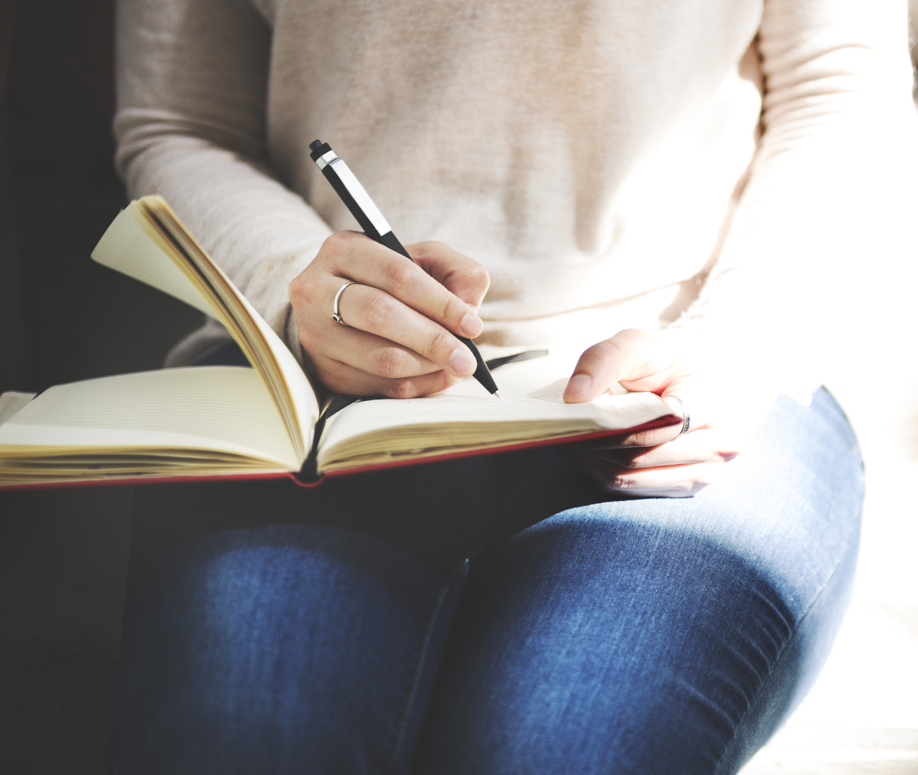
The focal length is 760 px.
(1) Can you see whether the black pen @ <377, 226> or the cream colored page @ <491, 412> is farther from the camera?
Solution: the black pen
(2) Would you mind estimating how wide the black pen @ <377, 226> is? A rough figure will do.
Solution: about 10 millimeters
(3) The black pen @ <377, 226>, length end to end? A rough figure will do.
Solution: about 138 millimeters
(4) Distance of the blue jeans @ <484, 615> from the lens? A rough figure will do.
Solution: about 334 millimeters
